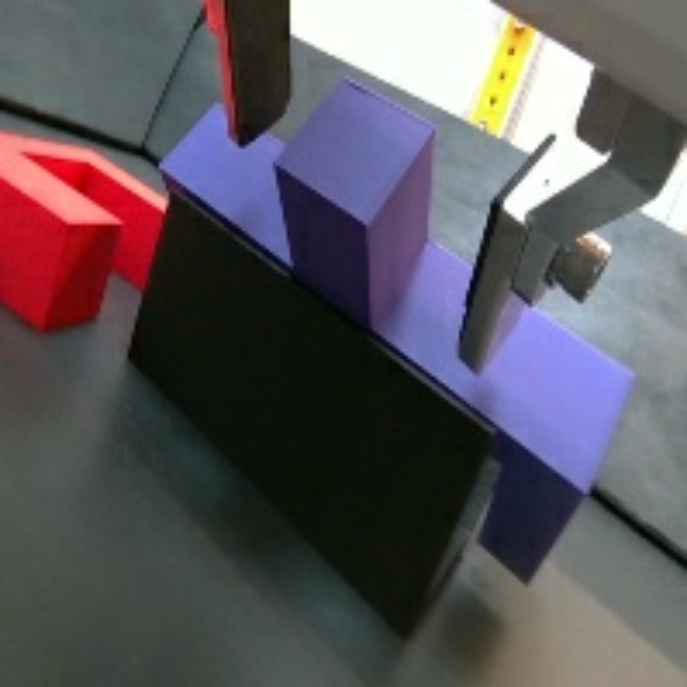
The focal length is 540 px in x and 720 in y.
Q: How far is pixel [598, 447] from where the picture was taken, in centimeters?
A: around 13.6 cm
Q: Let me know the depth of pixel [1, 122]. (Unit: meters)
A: around 0.361 m
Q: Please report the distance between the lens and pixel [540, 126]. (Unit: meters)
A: around 0.547 m
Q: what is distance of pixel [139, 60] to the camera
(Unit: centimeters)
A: around 51.1 cm
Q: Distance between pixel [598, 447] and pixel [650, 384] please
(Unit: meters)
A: around 0.270 m
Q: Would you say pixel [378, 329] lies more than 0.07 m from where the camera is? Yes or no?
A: yes
